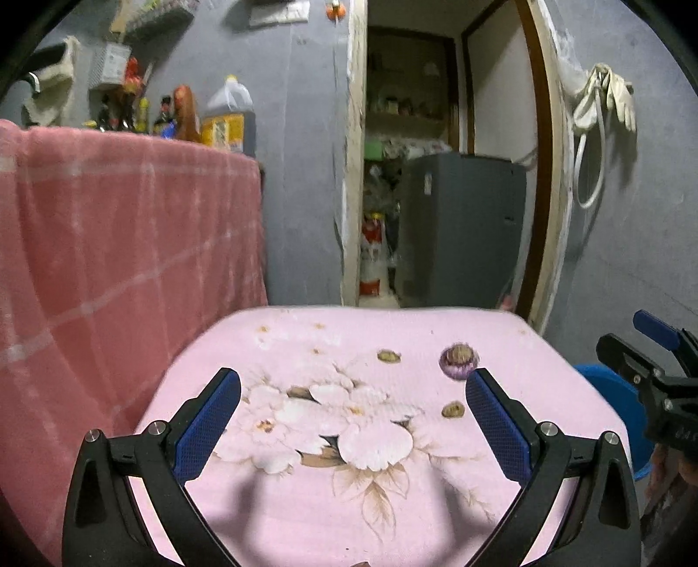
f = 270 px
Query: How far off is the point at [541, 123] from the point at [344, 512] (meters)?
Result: 1.167 meters
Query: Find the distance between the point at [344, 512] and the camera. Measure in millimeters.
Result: 115 millimeters
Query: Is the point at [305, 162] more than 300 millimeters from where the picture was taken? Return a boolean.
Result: True
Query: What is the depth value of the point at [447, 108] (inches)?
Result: 62.0 inches
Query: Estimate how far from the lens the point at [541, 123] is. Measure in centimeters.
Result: 64.9 centimeters
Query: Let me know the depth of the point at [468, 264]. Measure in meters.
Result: 1.122 meters
